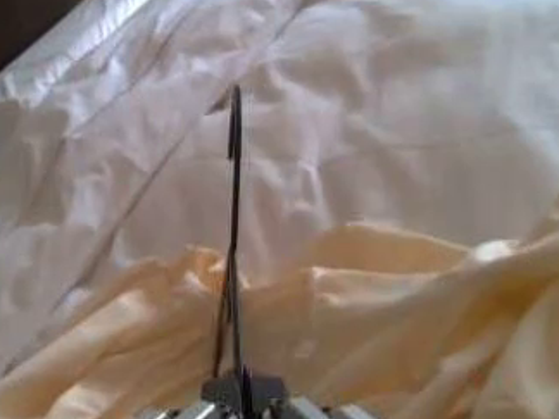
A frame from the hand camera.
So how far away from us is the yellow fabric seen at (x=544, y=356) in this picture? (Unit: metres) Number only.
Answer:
0.331
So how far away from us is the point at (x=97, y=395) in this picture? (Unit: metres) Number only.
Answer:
0.507
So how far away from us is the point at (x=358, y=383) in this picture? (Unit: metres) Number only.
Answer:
0.381
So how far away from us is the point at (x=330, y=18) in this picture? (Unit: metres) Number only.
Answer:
0.916
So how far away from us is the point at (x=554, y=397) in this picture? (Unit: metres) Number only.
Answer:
0.315
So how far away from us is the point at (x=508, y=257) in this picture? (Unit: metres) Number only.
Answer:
0.370
